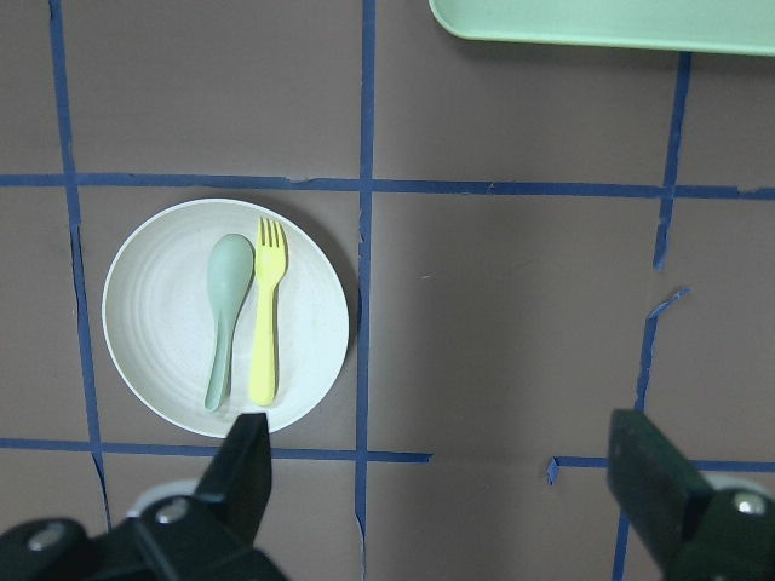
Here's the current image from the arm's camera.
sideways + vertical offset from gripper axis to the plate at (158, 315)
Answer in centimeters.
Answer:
left 22.0 cm and down 4.9 cm
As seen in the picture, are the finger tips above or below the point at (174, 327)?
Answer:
below
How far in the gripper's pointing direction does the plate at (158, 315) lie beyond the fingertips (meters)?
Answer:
~0.308 m
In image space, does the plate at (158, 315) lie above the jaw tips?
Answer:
yes
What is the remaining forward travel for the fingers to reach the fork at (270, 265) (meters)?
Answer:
~0.298 m
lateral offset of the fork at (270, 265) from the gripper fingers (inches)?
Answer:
left 4.7 in
